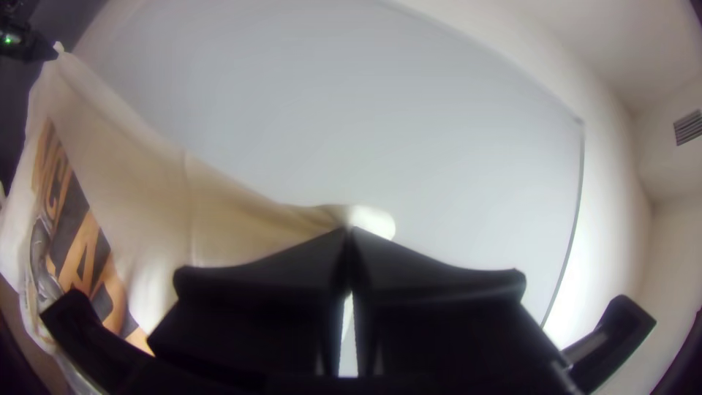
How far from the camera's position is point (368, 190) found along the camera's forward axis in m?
0.485

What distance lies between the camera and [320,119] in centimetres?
50.5

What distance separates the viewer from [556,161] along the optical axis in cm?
56.1

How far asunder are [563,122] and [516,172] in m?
0.328

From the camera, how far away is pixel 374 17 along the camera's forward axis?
0.581 m

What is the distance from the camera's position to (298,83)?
1.691ft

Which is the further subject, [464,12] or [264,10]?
[464,12]

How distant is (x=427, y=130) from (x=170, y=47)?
708mm

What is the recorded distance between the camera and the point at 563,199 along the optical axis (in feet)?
1.778

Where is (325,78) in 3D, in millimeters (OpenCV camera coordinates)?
(-59, -195, 525)

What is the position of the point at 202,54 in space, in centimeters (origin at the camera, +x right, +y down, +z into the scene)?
(-37.4, -28.5, 50.4)

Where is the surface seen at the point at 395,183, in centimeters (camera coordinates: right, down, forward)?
(8.6, 3.1, 49.3)

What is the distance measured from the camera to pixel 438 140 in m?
0.524

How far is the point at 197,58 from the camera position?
0.501 metres

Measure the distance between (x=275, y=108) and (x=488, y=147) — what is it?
1.616ft

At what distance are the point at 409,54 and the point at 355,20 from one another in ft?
0.551

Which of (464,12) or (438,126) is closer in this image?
(438,126)

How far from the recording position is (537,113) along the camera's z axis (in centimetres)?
58.4

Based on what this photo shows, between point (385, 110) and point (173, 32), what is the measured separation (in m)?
0.639

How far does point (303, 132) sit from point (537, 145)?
0.622 meters

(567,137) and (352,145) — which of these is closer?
(352,145)
